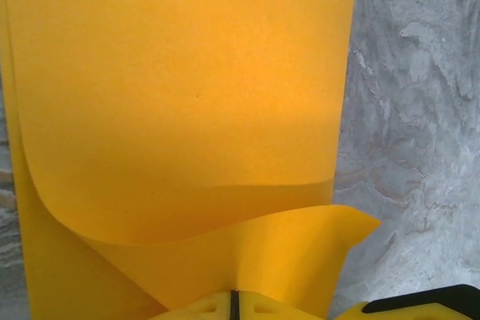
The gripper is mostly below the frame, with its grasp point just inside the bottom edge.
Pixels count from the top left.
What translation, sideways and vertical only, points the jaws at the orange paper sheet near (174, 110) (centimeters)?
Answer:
Left 1.4 centimeters and up 5.5 centimeters.
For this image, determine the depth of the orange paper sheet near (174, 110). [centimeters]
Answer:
Roughly 7.6 centimeters.
